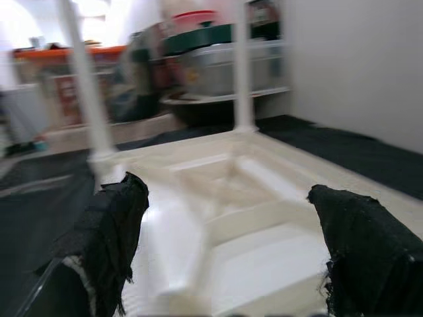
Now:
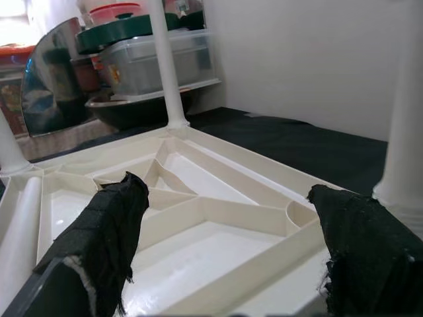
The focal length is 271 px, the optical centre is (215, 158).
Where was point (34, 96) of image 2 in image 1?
[118, 89]
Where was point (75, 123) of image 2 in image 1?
[148, 116]
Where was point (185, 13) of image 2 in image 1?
[262, 23]
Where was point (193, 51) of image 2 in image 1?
[266, 60]
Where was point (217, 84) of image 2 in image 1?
[285, 92]
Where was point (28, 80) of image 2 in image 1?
[115, 75]
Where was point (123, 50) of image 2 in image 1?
[203, 55]
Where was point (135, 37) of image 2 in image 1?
[215, 44]
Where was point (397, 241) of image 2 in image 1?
on the gripper
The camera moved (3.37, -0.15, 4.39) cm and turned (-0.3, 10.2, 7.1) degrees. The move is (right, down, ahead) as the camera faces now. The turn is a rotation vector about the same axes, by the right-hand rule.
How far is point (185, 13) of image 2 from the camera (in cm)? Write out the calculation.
Same point in image 1: (262, 23)
Lens distortion: small
Corrected for the turn = (262, 23) rotated by (0.3, -10.2, -7.1) degrees = (197, 21)
Parallax in x = 197 - 185 = 12 px
Pixels from centre = 197 - 215 = -18 px
Depth = (focal length * move right - pixels from centre * move ahead) / parallax = (271 * 3.37 - (-18) * 4.39) / 12 = (913.27 - (-79.02)) / 12 = 992.29 / 12 = 82.7 cm
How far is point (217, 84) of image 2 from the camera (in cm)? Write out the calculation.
Same point in image 1: (285, 92)
Lens distortion: small
Corrected for the turn = (285, 92) rotated by (0.3, -10.2, -7.1) degrees = (227, 87)
Parallax in x = 227 - 217 = 10 px
Pixels from centre = 227 - 215 = 12 px
Depth = (focal length * move right - pixels from centre * move ahead) / parallax = (271 * 3.37 - 12 * 4.39) / 10 = (913.27 - 52.68) / 10 = 860.59 / 10 = 86.1 cm
